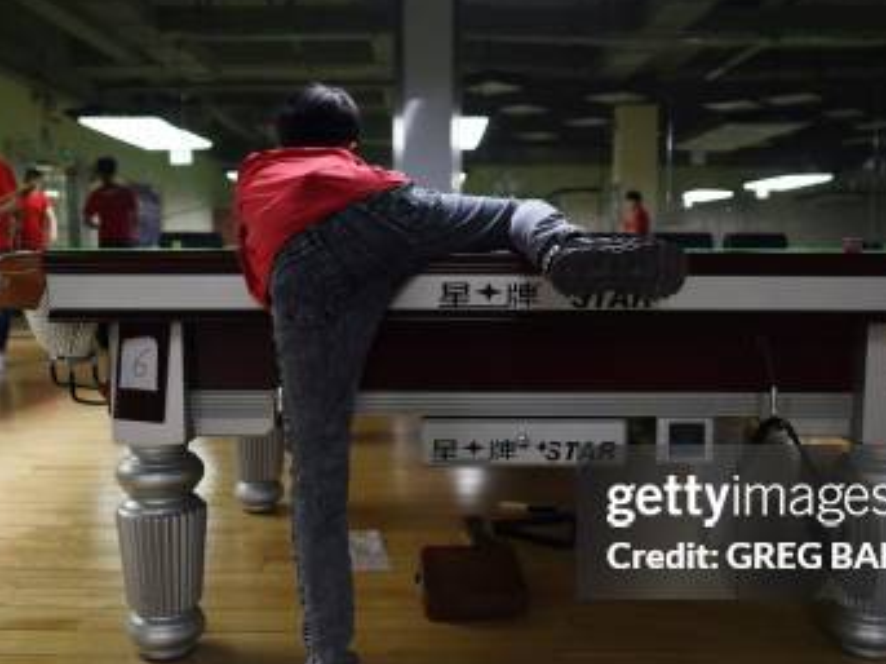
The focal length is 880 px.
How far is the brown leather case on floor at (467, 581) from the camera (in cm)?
234.3
